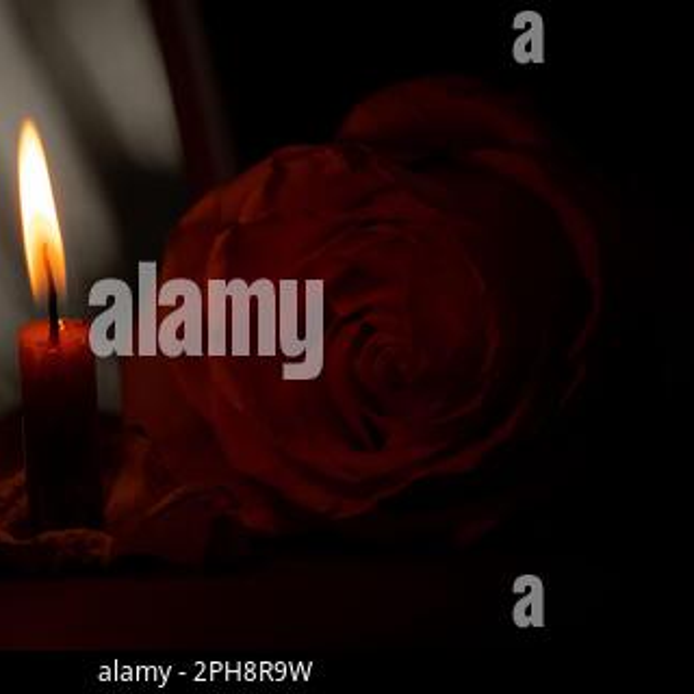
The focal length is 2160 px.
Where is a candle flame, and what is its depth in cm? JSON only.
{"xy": [40, 215], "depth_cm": 30.5}
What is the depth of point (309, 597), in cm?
29.9
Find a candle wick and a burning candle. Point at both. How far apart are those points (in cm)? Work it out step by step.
Candle wick: at (53, 300), depth ≈ 30.3 cm
Burning candle: at (55, 367), depth ≈ 30.0 cm
Offset in the image plane ≈ 0.9 cm
Depth offset = 30.3 − 30.0 = 0.3 cm
Total distance = √(offset in the image plane² + depth offset²) = √(0.9² + 0.3²) = 0.9 cm
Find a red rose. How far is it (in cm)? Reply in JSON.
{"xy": [397, 309], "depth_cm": 30.2}
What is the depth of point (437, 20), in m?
0.350
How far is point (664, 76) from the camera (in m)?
0.342
